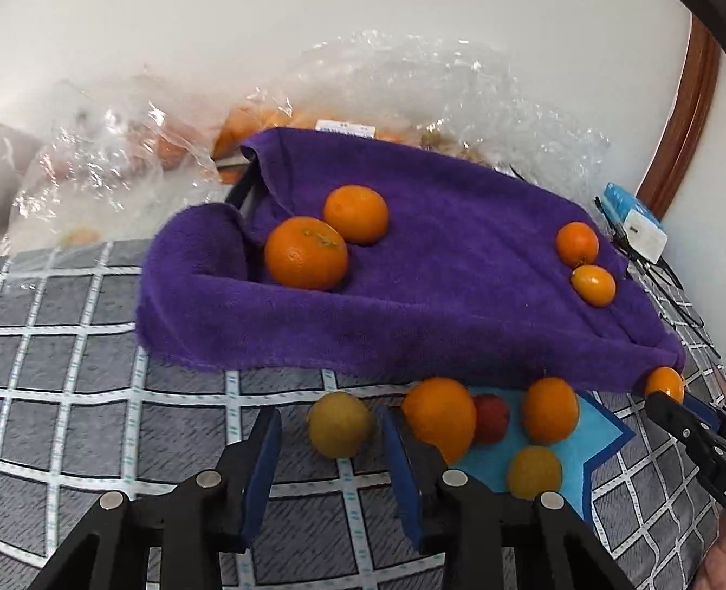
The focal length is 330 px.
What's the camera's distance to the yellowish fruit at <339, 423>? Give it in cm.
10.9
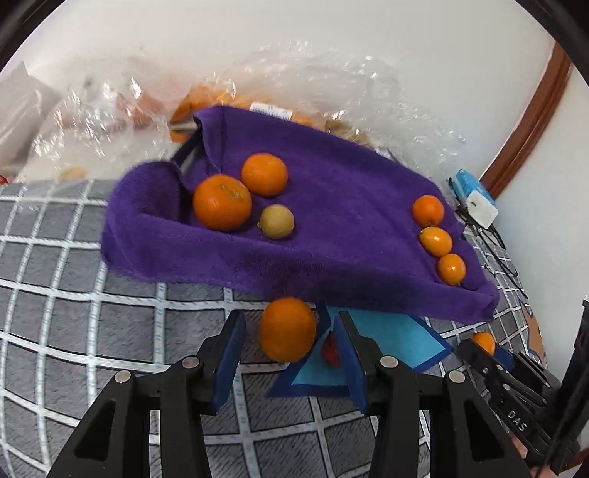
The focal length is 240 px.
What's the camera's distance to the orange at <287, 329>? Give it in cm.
11.1
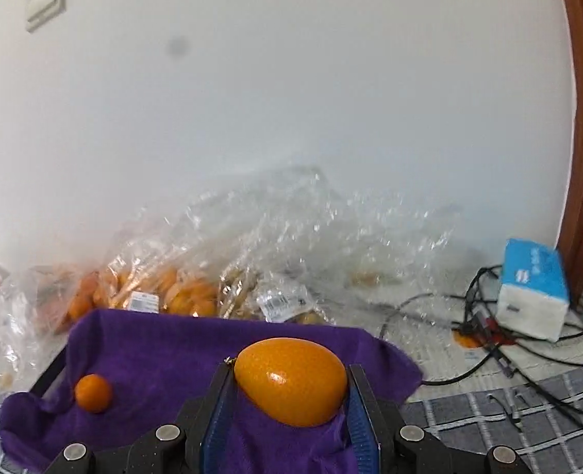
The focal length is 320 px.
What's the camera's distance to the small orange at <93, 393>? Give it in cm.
22.8
